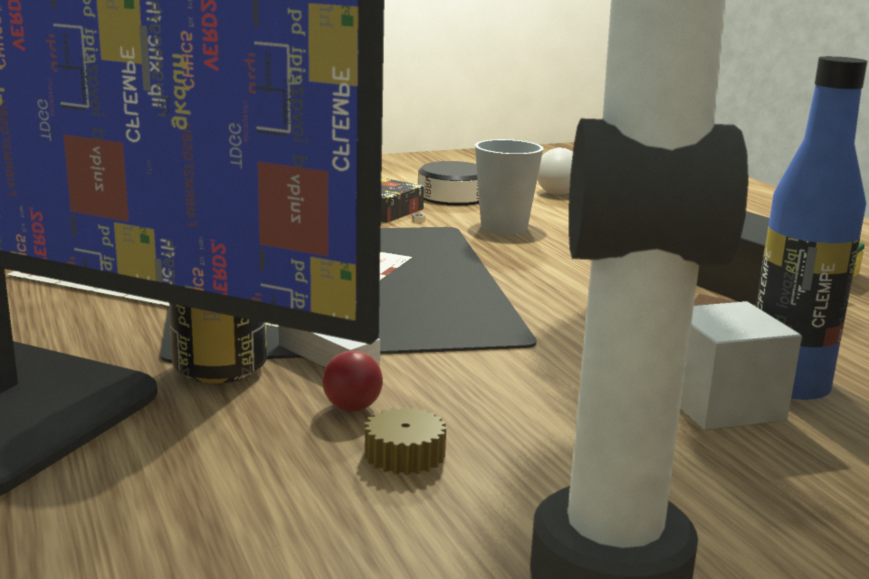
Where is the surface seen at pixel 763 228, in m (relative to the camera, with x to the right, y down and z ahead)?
(0.296, -0.055, 0.905)

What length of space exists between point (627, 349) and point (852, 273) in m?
0.32

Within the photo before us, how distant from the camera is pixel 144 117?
0.51m

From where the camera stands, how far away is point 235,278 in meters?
0.52

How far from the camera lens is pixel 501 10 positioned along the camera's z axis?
1.41m

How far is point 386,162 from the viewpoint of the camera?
135.5 cm

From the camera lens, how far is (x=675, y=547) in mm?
469

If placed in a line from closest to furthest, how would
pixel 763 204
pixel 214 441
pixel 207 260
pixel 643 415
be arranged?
pixel 643 415
pixel 207 260
pixel 214 441
pixel 763 204

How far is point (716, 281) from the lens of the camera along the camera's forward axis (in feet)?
2.97

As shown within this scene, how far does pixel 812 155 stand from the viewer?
663 millimetres

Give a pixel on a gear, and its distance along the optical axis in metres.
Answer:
(405, 441), 0.588 metres

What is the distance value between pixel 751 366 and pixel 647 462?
0.736ft

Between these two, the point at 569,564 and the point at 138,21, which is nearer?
the point at 569,564

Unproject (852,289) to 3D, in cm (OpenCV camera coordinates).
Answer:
(38.6, 0.0, 92.8)

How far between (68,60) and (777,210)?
45.7cm

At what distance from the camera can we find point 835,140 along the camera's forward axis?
2.153ft

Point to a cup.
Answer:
(507, 184)

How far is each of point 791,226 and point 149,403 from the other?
443mm

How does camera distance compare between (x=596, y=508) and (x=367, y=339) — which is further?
(x=367, y=339)
